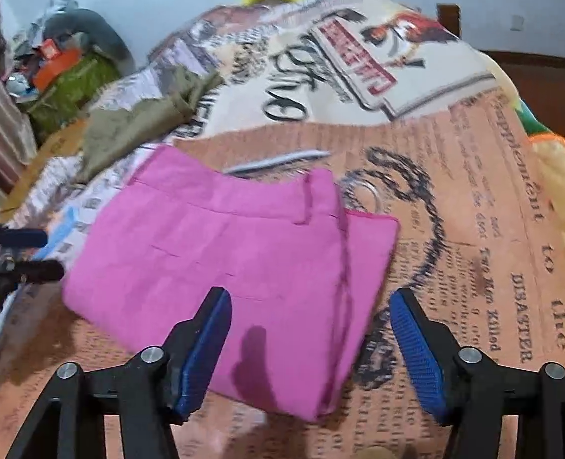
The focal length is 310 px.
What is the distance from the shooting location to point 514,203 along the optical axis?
0.20m

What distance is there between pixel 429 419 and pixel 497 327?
0.252 feet

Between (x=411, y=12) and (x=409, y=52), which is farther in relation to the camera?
(x=411, y=12)

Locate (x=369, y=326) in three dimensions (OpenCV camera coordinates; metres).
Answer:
(0.050, 0.057, 0.171)

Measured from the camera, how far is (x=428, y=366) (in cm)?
7.2

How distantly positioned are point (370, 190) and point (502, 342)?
6.26 inches

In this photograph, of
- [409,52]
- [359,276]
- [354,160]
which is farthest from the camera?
[409,52]

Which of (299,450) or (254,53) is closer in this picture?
(299,450)

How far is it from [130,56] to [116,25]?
226 mm

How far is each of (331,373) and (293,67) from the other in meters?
0.47

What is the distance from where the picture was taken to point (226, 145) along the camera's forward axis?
355 mm

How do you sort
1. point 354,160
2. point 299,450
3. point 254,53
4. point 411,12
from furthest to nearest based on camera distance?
1. point 254,53
2. point 411,12
3. point 354,160
4. point 299,450

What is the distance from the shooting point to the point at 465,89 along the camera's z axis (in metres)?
0.27

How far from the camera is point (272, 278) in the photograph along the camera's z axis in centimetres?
17.7

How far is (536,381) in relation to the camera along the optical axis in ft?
0.18

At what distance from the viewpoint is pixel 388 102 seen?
31.8 cm

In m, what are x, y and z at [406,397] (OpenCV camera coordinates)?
(0.066, 0.094, 0.143)

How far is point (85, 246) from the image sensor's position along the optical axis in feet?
0.71

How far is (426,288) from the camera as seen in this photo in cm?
18.3

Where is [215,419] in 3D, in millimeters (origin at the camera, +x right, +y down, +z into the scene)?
(-38, 102, 142)

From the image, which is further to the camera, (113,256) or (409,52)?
(409,52)

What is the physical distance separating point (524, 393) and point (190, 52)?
0.76 m

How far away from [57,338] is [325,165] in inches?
11.13
